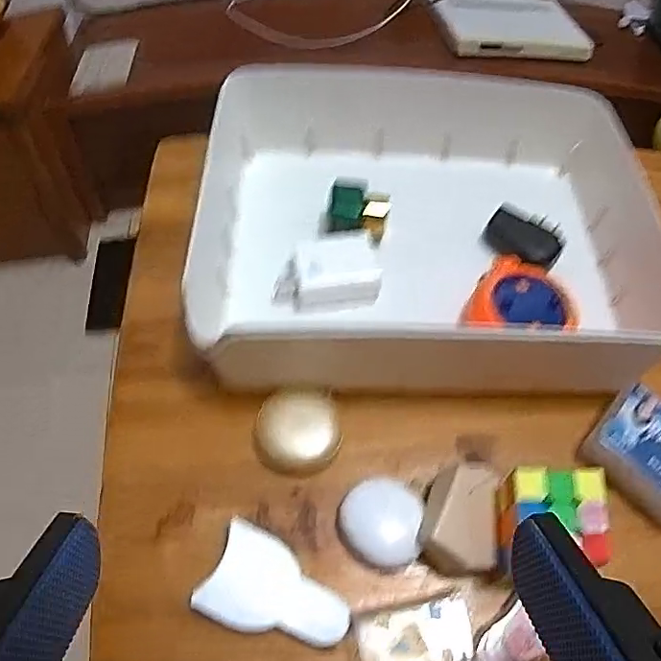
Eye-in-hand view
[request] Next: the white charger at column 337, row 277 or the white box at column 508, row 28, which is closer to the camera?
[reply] The white charger.
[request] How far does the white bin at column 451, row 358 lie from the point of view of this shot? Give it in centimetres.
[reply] ~32 cm.
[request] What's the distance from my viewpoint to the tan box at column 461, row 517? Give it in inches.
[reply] ~12 in.
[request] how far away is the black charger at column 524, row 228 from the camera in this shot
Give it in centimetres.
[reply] ~41 cm.
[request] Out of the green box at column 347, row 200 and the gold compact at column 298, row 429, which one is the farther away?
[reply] The green box.
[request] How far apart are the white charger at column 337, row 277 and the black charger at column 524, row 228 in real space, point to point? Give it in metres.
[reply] ~0.15 m.
